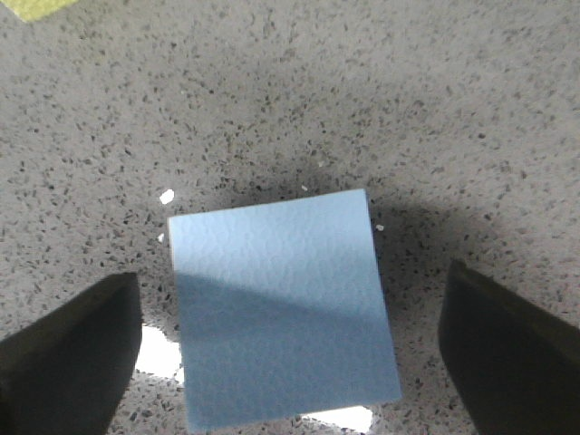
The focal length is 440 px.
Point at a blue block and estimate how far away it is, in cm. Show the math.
Position in the image: (286, 335)
Edges: (261, 205), (295, 414)
Span in pixels = sqrt((295 - 261)**2 + (414 - 205)**2) = 212 px
True span ~ 5.8 cm
Depth = focal length * true span / span in pixels = 440 * 5.8 / 212 = 12.0 cm
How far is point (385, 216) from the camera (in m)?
0.193
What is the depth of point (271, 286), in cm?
12.7
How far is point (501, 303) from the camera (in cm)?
8.3
